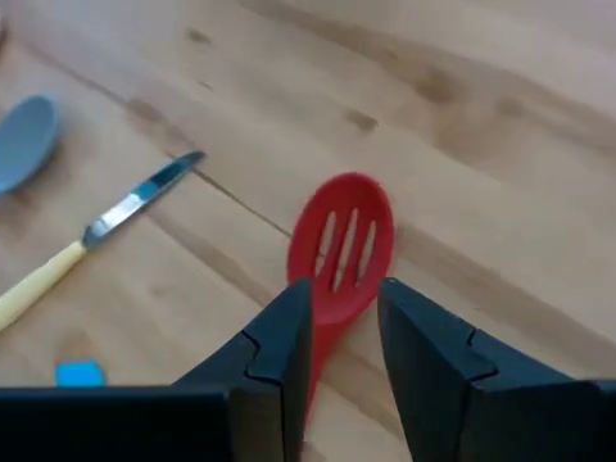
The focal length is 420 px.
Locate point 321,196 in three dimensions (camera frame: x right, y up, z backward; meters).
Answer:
(0.008, 0.019, -0.233)

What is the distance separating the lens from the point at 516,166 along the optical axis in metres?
0.222

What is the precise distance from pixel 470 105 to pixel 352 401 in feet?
0.580

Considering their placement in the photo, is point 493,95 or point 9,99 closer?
point 493,95

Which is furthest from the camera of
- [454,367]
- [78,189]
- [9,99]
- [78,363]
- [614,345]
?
[9,99]

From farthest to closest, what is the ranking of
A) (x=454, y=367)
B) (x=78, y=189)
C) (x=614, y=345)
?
(x=78, y=189)
(x=614, y=345)
(x=454, y=367)

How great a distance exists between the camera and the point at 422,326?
78 mm

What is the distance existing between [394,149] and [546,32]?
10.6cm

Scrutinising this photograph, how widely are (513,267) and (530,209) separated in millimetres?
32

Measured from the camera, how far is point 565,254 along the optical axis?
207 millimetres

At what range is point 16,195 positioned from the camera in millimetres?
327

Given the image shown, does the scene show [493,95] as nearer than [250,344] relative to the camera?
No

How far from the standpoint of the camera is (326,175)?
0.254m

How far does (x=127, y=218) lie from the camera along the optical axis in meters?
0.289

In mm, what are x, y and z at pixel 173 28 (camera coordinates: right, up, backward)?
(-100, 152, -312)

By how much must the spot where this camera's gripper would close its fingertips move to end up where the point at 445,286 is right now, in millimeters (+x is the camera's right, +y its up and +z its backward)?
(61, -12, -112)

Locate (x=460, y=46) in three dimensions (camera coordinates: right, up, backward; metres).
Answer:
(0.090, 0.109, -0.243)

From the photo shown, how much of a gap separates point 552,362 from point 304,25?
248 mm

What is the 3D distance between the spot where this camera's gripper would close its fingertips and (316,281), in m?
0.124

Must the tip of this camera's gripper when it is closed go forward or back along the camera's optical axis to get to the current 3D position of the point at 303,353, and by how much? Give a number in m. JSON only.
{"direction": "back", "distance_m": 0.032}

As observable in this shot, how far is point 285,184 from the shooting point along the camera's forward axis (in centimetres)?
26.0

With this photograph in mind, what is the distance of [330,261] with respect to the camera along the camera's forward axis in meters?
0.234

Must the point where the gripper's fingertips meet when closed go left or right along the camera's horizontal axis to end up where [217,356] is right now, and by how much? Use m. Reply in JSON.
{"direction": "left", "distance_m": 0.026}

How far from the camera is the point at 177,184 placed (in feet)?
0.932

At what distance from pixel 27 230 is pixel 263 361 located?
12.83 inches

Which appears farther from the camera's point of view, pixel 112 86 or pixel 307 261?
pixel 112 86

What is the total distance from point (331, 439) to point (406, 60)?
0.222 metres
